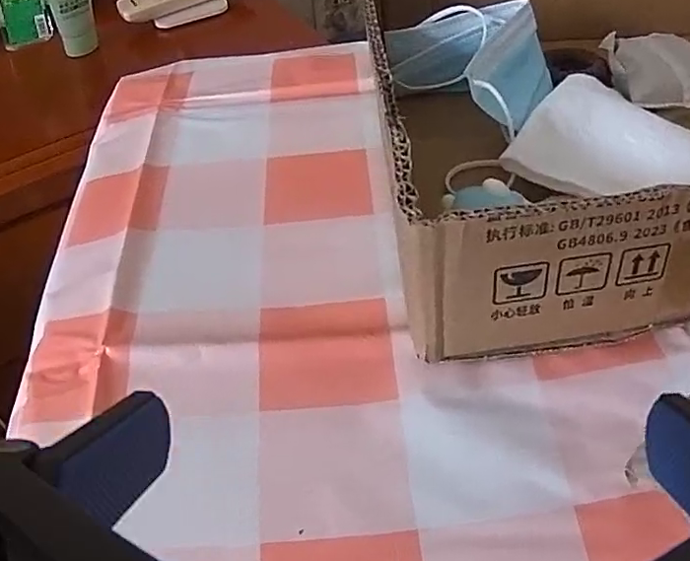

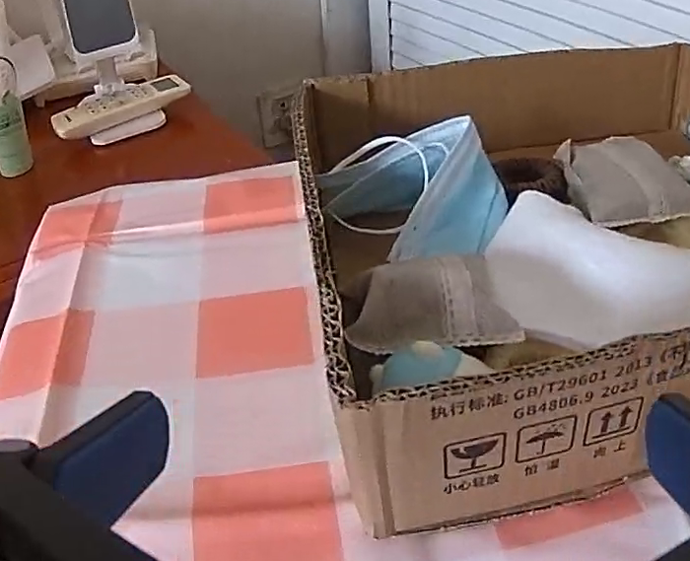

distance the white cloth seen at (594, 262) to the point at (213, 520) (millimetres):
189
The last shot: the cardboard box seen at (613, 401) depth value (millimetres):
222
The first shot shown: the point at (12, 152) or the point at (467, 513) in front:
point at (467, 513)
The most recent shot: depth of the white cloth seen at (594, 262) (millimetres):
304
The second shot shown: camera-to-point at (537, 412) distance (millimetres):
219
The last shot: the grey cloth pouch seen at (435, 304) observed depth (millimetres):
266
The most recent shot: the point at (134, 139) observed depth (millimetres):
647
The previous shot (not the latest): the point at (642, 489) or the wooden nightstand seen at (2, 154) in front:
point at (642, 489)
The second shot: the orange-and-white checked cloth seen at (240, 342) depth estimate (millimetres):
346
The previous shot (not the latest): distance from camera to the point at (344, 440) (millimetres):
273
